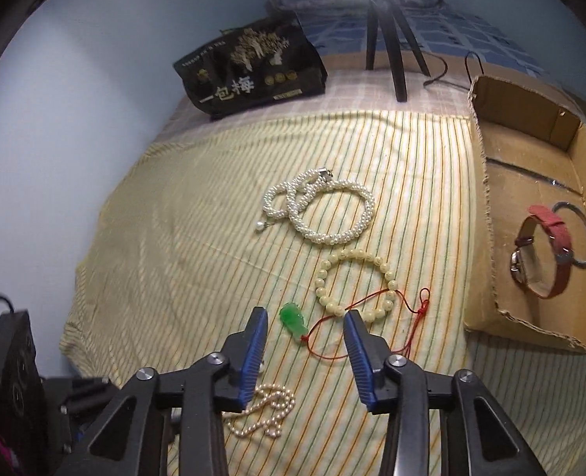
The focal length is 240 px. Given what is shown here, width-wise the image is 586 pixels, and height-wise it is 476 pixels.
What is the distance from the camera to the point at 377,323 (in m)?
0.157

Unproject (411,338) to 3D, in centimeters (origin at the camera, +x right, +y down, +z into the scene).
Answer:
(8.0, 6.7, 13.9)

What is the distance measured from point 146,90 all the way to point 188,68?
0.761 feet

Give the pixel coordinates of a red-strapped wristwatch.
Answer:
(541, 248)

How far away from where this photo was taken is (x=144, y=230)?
12.22 inches

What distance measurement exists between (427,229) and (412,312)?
0.068 m

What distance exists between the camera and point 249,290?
0.675 feet

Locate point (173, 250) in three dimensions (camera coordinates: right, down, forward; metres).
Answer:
(-0.145, 0.013, 0.266)

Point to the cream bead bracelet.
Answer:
(358, 284)

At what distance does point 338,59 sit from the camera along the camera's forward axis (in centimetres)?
39.0

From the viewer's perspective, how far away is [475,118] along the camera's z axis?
0.134m

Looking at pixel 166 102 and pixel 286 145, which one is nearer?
pixel 286 145

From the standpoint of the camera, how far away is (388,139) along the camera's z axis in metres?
0.231

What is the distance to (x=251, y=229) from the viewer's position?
0.781 feet

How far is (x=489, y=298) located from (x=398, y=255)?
89 mm

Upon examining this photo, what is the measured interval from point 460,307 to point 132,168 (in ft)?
1.975

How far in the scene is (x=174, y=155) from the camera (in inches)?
15.11

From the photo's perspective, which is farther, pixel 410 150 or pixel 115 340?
pixel 115 340

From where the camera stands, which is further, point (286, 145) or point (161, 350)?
point (286, 145)
